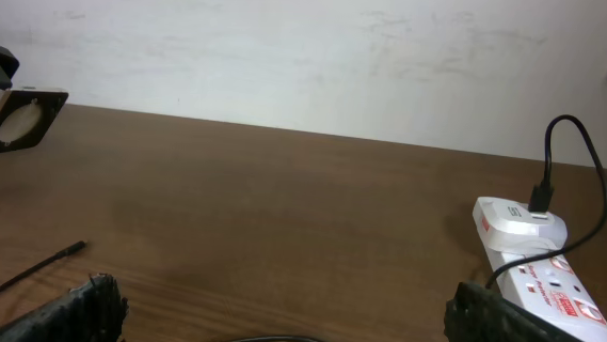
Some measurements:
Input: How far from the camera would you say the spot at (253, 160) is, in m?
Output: 0.529
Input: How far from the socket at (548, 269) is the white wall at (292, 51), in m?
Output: 0.452
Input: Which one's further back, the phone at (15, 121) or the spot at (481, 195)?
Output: spot at (481, 195)
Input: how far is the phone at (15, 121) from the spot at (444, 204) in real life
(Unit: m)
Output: 0.472
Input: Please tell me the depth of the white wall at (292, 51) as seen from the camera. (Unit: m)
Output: 0.574
